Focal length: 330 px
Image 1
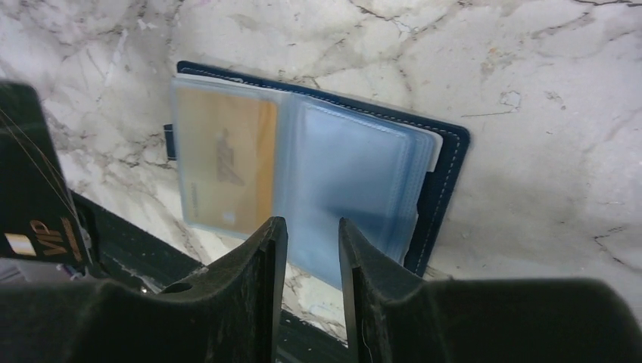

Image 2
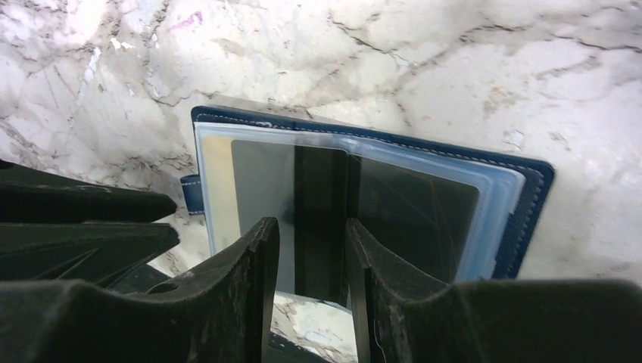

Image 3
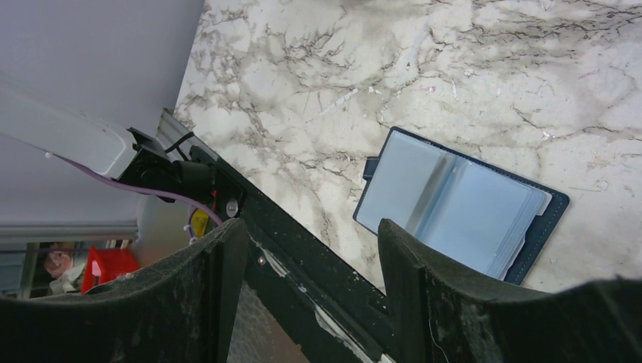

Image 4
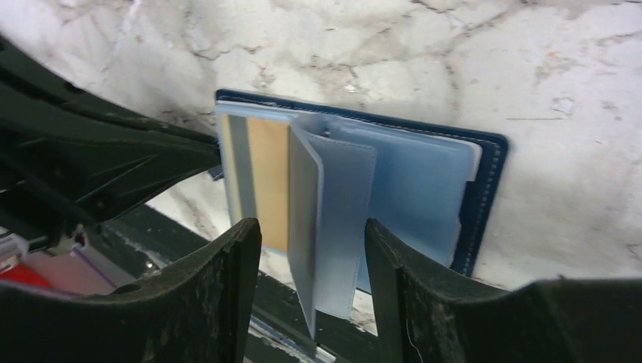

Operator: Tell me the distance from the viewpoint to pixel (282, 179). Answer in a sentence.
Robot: By my estimate, pixel (282, 179) is 18.1 centimetres from the camera.
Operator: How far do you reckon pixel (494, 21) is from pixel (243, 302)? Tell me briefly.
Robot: Straight-line distance, pixel (494, 21) to pixel (243, 302): 13.4 centimetres.
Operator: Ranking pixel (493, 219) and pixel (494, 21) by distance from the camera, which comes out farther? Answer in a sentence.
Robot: Of pixel (493, 219) and pixel (494, 21), the one sitting further away is pixel (493, 219).
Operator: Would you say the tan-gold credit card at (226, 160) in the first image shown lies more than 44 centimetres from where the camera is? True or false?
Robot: false
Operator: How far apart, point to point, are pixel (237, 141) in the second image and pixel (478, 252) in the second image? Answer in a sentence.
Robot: A string stretched from pixel (237, 141) in the second image to pixel (478, 252) in the second image would measure 11.3 centimetres.
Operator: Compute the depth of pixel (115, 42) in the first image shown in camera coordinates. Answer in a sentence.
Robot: The depth at pixel (115, 42) in the first image shown is 22.5 centimetres.
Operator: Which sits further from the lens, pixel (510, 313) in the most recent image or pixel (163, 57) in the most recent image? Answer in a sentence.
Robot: Given pixel (163, 57) in the most recent image and pixel (510, 313) in the most recent image, the farther one from the lens is pixel (163, 57) in the most recent image.
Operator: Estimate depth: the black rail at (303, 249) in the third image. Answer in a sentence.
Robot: The black rail at (303, 249) in the third image appears at a camera distance of 39.5 centimetres.
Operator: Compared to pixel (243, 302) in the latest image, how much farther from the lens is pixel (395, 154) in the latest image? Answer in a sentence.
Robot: Depth-wise, pixel (395, 154) in the latest image exceeds pixel (243, 302) in the latest image by 2.7 centimetres.
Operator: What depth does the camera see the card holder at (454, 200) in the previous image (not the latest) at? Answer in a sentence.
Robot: The camera is separated from the card holder at (454, 200) in the previous image (not the latest) by 26.5 centimetres.
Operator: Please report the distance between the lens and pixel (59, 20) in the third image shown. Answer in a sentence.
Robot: By my estimate, pixel (59, 20) in the third image shown is 55.7 centimetres from the camera.
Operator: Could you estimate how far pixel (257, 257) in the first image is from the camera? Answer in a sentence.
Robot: The camera is separated from pixel (257, 257) in the first image by 9.6 centimetres.
